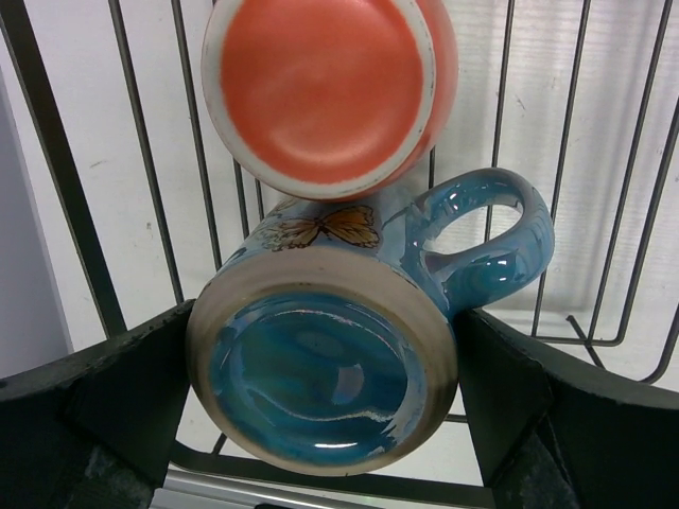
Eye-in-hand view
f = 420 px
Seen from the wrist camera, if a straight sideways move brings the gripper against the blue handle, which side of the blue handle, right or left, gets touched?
left

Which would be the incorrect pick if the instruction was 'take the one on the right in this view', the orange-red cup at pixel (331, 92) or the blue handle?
the orange-red cup

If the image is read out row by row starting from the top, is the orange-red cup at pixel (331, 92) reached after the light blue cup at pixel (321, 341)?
no

